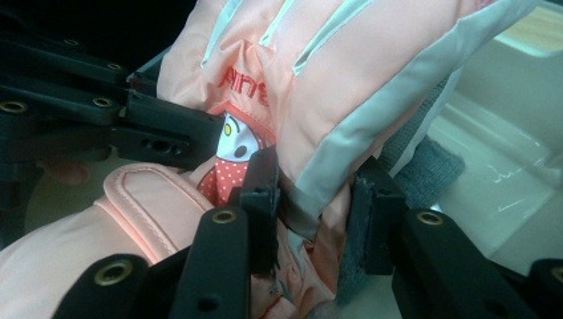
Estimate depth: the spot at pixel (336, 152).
7.1 cm
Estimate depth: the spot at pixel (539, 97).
15.8 cm
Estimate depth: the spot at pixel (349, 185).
8.5 cm
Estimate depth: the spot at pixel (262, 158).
8.7 cm
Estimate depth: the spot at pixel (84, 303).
4.5 cm
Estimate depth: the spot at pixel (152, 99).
10.9 cm
